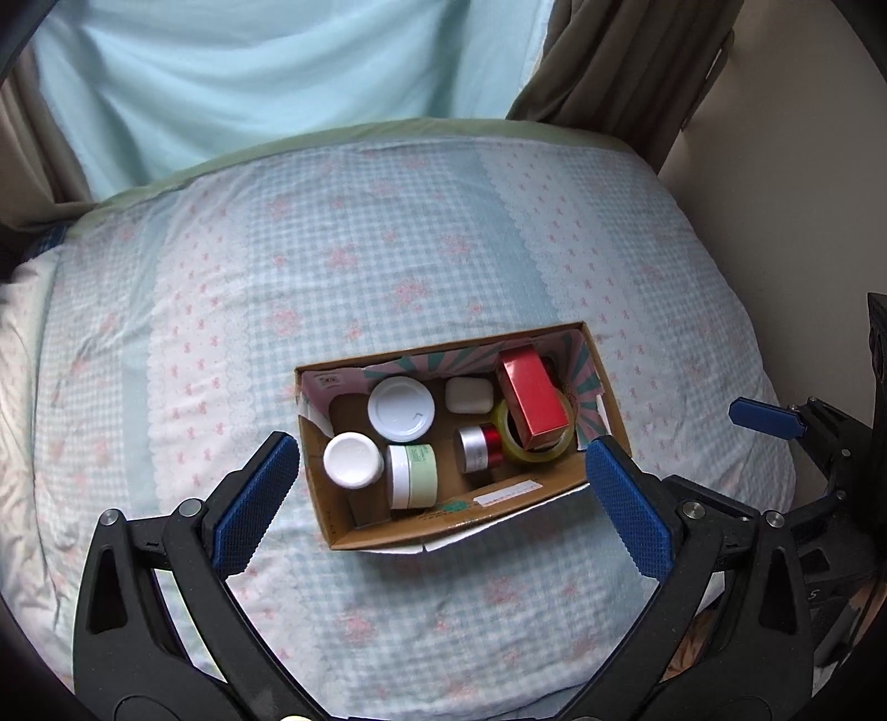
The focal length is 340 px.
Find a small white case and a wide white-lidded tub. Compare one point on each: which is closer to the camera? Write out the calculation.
Small white case: pixel (469, 395), depth ≈ 39.1 cm
Wide white-lidded tub: pixel (401, 407), depth ≈ 33.7 cm
Comparison: 33.7 < 39.1
Closer to the camera: wide white-lidded tub
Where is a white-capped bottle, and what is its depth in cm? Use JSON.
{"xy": [353, 458], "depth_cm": 26.2}
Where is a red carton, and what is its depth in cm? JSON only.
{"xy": [531, 399], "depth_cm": 32.2}
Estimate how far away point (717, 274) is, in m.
0.580
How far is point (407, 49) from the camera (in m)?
0.594
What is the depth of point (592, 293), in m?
0.489
